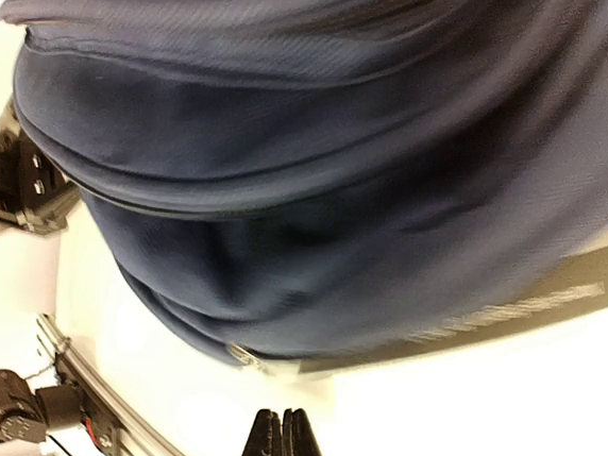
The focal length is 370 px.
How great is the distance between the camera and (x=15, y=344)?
458 mm

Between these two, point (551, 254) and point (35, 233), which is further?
point (35, 233)

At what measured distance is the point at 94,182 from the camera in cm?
14.4

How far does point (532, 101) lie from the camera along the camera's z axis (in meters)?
0.113

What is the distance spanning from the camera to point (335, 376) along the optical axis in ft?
0.692

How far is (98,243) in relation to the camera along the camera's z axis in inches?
15.70

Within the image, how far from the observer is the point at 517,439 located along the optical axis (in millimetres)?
148

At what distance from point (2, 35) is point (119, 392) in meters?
0.529

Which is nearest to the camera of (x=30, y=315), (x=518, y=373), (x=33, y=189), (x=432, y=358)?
(x=518, y=373)

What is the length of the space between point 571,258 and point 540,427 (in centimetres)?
8.8

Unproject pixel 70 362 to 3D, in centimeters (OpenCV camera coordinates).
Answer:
(-32.6, 18.8, 41.7)

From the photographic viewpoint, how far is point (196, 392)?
0.923 ft

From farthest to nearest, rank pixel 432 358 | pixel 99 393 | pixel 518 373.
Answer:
pixel 99 393, pixel 432 358, pixel 518 373

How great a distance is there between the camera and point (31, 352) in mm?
487

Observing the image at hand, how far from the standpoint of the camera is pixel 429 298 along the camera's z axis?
0.140 metres

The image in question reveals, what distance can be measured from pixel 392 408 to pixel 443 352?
4.8 cm

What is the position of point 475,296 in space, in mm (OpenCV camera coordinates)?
(70, 27, 137)

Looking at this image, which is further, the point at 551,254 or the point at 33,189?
the point at 33,189

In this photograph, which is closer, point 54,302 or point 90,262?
point 90,262

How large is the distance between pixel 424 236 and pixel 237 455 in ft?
0.771

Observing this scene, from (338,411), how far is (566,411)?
0.440 feet

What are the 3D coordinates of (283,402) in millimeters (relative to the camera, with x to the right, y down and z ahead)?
(-14, 119, 231)

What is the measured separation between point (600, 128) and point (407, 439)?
185mm
